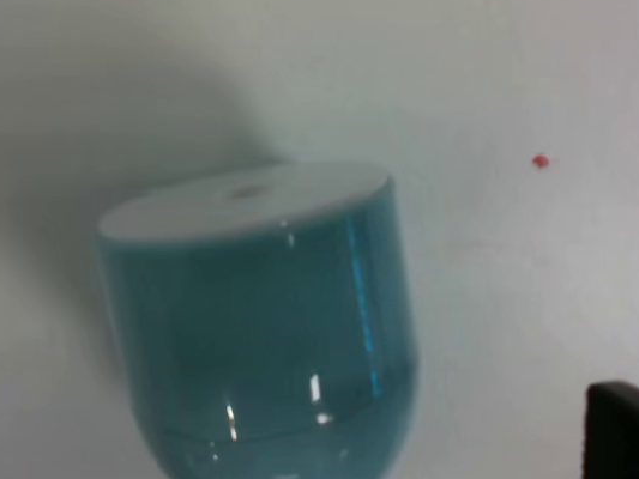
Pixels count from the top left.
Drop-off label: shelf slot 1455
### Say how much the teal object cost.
Can't tell from the photo.

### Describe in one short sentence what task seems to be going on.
The gripper may be approaching a glossy teal object on a pale surface, perhaps to pick it up.

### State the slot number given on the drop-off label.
The drop-off label gives slot 1455.

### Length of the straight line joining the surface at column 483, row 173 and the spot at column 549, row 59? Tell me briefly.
Roughly 3 centimeters.

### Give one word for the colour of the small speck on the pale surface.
Red

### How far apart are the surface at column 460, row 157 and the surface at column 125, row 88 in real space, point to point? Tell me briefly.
9 centimeters

